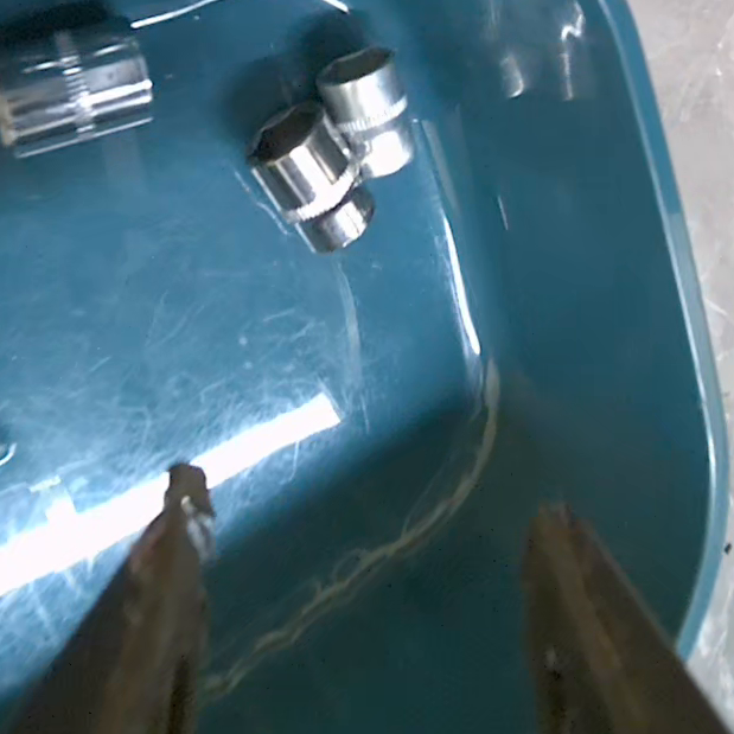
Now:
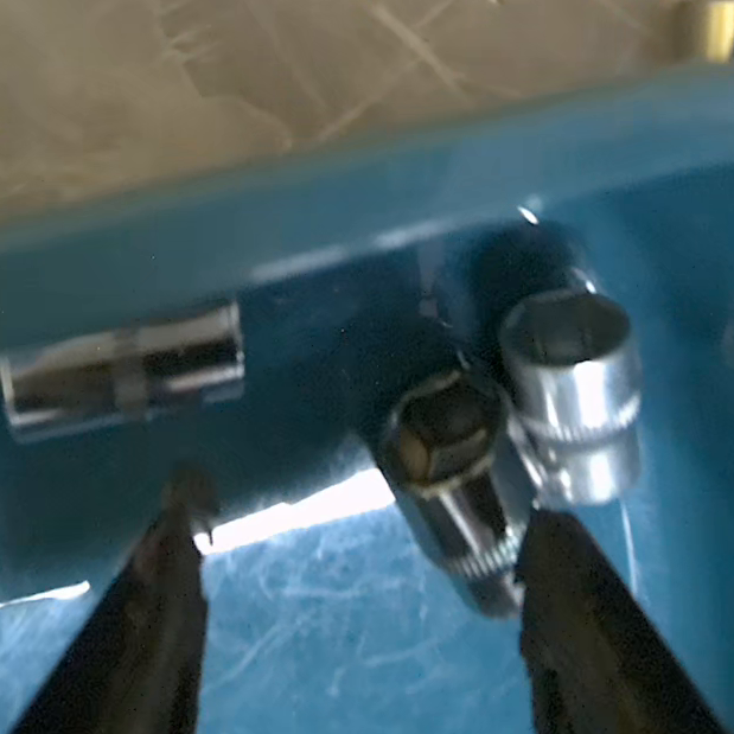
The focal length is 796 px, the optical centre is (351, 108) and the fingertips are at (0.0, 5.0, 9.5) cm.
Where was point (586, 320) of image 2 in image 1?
[368, 57]
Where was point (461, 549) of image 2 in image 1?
[305, 198]
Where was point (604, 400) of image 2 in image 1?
[382, 98]
